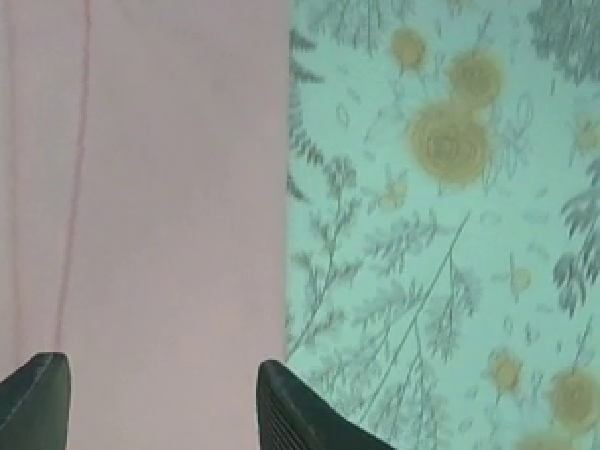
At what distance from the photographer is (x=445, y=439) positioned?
37.4 centimetres

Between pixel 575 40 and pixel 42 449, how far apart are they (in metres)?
0.415

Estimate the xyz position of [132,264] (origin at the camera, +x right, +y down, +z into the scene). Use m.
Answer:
(-0.078, 0.018, 0.355)

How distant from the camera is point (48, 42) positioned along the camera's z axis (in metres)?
0.374

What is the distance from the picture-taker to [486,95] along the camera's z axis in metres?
0.434

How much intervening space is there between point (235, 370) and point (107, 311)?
0.214ft

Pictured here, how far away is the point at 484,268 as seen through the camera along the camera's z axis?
1.329 ft

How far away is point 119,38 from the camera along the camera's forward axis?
15.13 inches

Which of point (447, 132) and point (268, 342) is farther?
point (447, 132)

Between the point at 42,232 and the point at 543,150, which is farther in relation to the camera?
the point at 543,150

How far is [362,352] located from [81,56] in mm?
200

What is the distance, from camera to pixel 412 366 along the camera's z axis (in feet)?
1.244

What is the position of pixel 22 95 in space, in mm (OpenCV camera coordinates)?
(-134, -63, 363)

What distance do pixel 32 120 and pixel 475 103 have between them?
229mm

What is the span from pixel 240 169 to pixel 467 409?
0.519ft

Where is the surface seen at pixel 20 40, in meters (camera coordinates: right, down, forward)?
(-0.137, -0.092, 0.370)

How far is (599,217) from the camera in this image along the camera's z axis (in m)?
0.431

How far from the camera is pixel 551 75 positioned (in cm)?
44.8

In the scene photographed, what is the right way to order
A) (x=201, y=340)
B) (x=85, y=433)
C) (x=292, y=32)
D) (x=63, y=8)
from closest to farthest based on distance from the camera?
(x=85, y=433), (x=201, y=340), (x=63, y=8), (x=292, y=32)

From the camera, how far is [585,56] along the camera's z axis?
0.458 metres

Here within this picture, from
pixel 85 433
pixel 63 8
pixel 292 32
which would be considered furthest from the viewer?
pixel 292 32

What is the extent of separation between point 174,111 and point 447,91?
0.478 feet

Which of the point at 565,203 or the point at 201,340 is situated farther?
the point at 565,203
